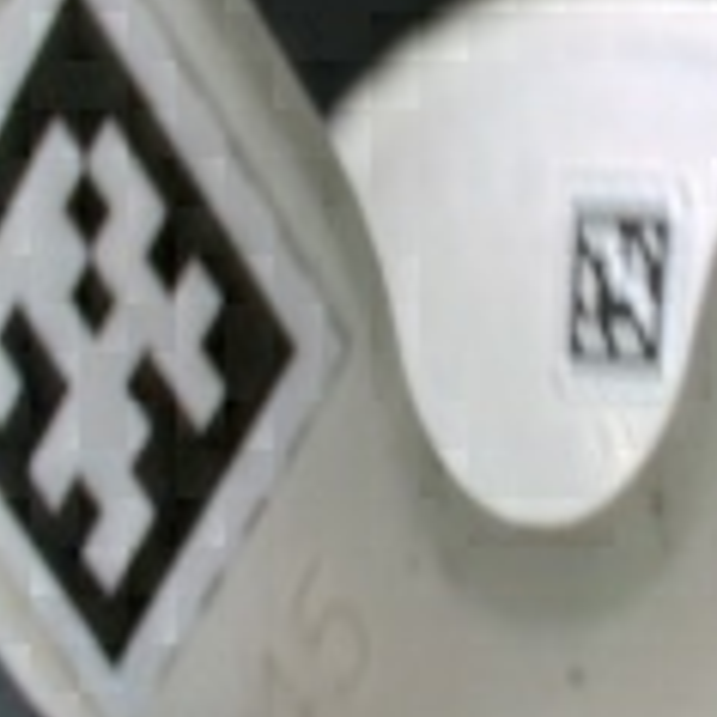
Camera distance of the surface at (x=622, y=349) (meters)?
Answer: The depth is 0.18 meters.
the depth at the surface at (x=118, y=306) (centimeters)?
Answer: It's 7 centimeters away.
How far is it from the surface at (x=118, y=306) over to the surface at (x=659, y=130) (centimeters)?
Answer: I get 13 centimeters.
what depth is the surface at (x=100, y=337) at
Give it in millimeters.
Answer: Roughly 69 millimeters from the viewpoint.
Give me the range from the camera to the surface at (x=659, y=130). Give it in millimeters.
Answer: Close to 172 millimeters.
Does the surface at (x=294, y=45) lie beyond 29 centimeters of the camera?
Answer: No.
